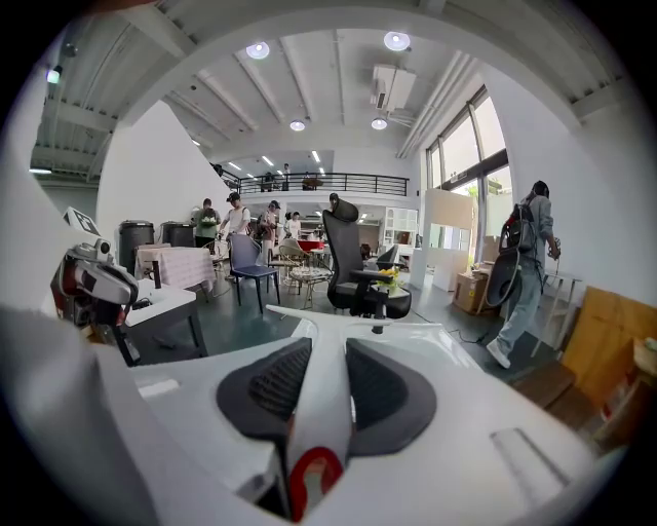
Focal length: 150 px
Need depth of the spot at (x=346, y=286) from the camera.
Around 1.097 meters.
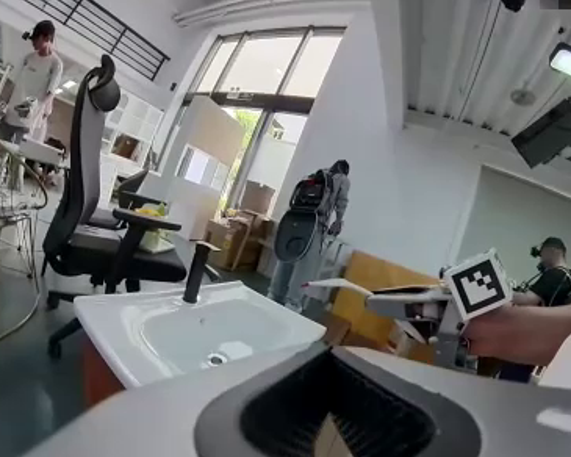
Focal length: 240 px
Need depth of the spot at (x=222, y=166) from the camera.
Around 3.673 meters.
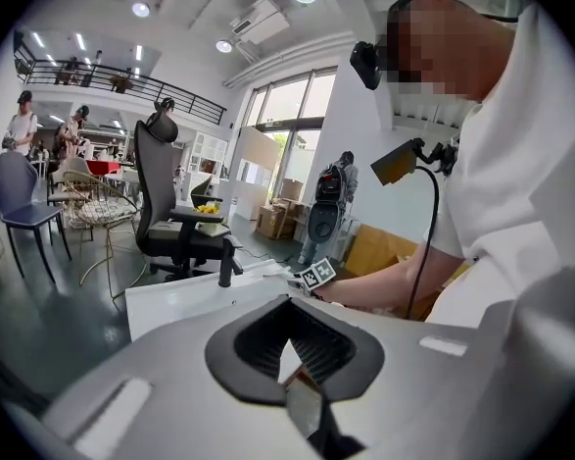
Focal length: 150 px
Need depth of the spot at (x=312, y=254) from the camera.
Around 1.876 meters.
